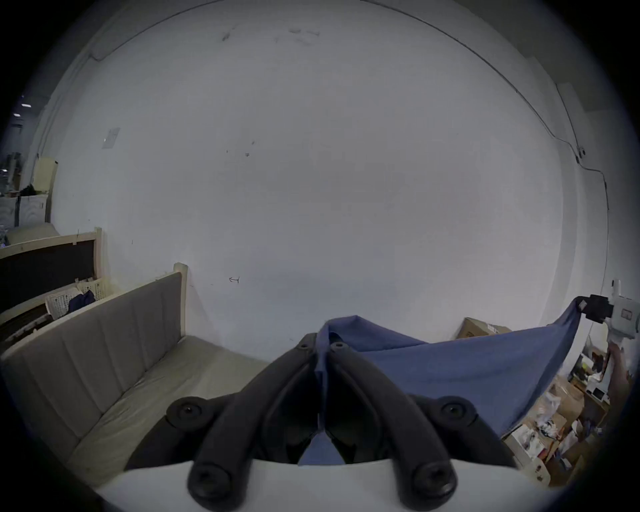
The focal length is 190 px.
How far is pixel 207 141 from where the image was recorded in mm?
691

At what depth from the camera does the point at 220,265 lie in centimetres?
78.7

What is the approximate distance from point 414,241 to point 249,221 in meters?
0.73

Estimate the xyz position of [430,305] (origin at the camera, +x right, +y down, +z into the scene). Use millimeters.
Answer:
(552, 243, 838)

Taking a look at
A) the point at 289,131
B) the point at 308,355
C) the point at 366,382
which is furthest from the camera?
the point at 289,131

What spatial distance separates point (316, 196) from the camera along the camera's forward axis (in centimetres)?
75.0

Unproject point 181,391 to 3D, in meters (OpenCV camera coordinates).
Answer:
(-0.538, 0.520, 0.480)

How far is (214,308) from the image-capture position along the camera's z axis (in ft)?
2.68

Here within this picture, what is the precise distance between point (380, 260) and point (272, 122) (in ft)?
2.56

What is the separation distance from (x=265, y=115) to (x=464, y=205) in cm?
105.1

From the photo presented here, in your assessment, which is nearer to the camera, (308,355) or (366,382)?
(366,382)

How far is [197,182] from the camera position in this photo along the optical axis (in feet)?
2.37

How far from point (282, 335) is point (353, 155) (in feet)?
2.85

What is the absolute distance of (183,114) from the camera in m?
0.65

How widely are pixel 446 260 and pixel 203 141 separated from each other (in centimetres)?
131.7

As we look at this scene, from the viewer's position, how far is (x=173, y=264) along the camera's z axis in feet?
2.56

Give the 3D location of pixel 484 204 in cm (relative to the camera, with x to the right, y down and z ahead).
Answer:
(88.9, -28.3, 75.3)

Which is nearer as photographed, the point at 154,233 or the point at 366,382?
the point at 366,382

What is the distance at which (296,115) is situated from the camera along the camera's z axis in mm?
688

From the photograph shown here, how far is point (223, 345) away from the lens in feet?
2.78

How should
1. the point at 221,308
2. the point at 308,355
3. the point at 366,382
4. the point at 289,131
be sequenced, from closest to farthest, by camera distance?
the point at 366,382 < the point at 308,355 < the point at 289,131 < the point at 221,308

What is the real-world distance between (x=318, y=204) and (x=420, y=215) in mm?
459
